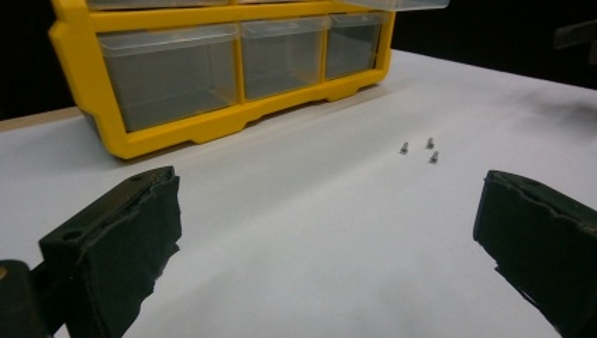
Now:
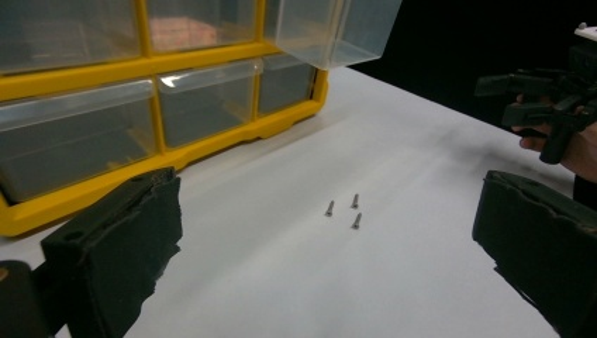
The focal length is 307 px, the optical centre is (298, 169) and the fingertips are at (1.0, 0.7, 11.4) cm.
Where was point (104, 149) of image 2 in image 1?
[191, 101]
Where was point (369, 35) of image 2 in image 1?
out of view
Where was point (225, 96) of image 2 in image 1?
[293, 66]
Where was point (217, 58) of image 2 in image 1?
[291, 12]
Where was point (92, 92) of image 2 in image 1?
[188, 30]
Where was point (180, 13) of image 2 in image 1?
out of view
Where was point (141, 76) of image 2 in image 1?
[227, 21]
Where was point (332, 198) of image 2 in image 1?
[405, 140]
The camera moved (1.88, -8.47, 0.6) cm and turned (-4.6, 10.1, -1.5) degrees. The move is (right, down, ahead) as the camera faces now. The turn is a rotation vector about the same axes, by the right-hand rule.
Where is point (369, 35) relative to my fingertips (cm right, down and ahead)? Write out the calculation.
Same point in image 1: out of view, so can't triangulate
Depth ~ 31.4 cm
Right of the camera = (x - centre x) * depth / focal length = (369 - 298) * 31.4 / 307 = 7.3 cm
Down from the camera = (y - centre y) * depth / focal length = (35 - 169) * 31.4 / 307 = -13.7 cm
From the fingertips = (right, down, depth) - fingertips = (7.3, -13.7, 31.4) - (1.0, 0.7, 11.4) = (6.3, -14.4, 20.0) cm
Between the fingers? no
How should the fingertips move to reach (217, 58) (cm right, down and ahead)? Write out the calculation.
Same point in image 1: (291, 12)
Lens distortion: small
With the camera's turn undone = (291, 12) rotated by (4.6, -10.1, 1.5) degrees = (239, -25)
Disparity in y = -25 - 58 = -83 px
Pixels from centre = -25 - 169 = -194 px
Depth = (focal length * move down - pixels from centre * move ahead) / disparity = (307 * (-8.47) - (-194) * 0.6) / (-83) = (-2600.29 - (-116.4)) / (-83) = -2483.89 / (-83) = 29.9 cm
Right of the camera = (x - centre x) * depth / focal length = (217 - 298) * 29.9 / 307 = -7.9 cm
Down from the camera = (y - centre y) * depth / focal length = (58 - 169) * 29.9 / 307 = -10.8 cm
From the fingertips = (right, down, depth) - fingertips = (-7.9, -10.8, 29.9) - (1.0, 0.7, 11.4) = (-8.9, -11.5, 18.5) cm
Between the fingers? no
